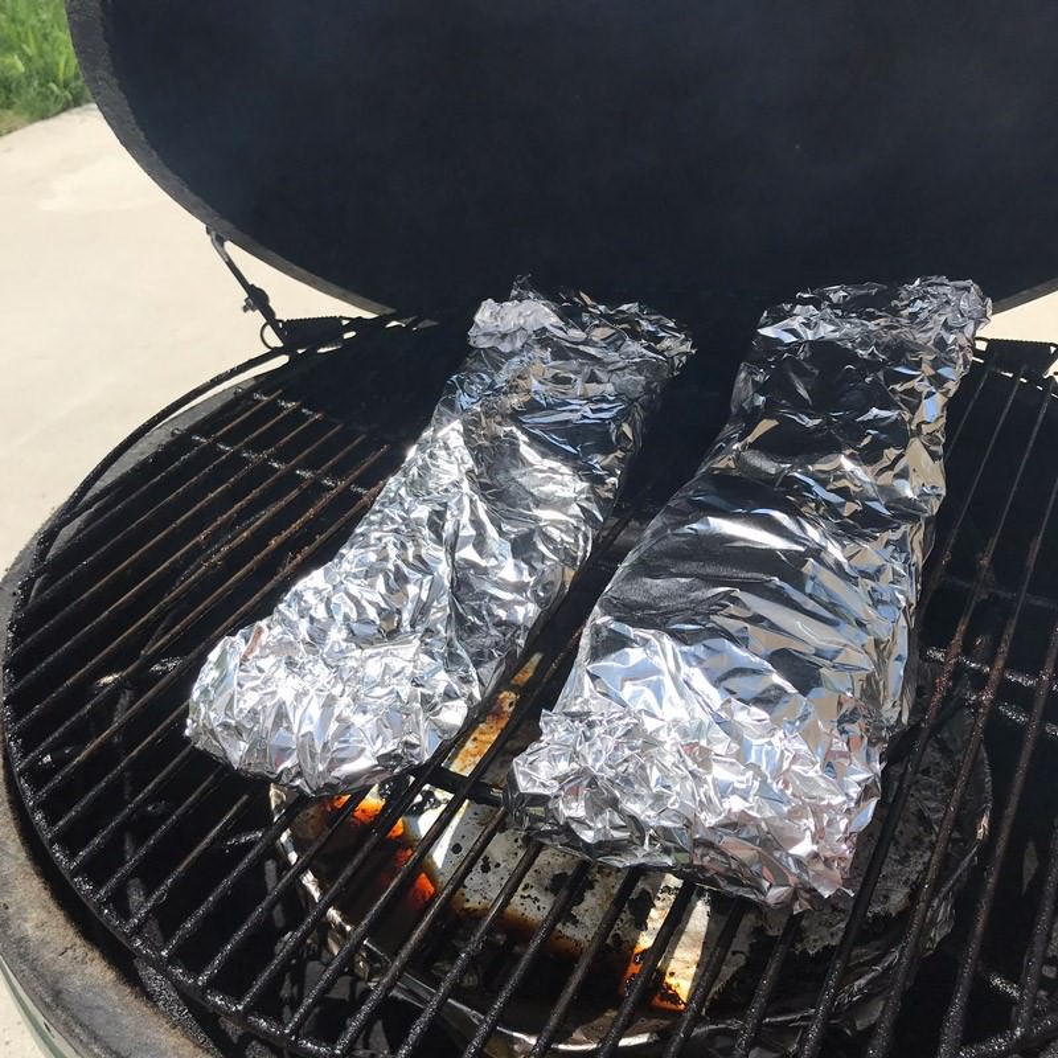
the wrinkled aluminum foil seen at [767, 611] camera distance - 657 mm
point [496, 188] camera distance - 873 mm
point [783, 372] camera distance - 802 mm
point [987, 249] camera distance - 858 mm
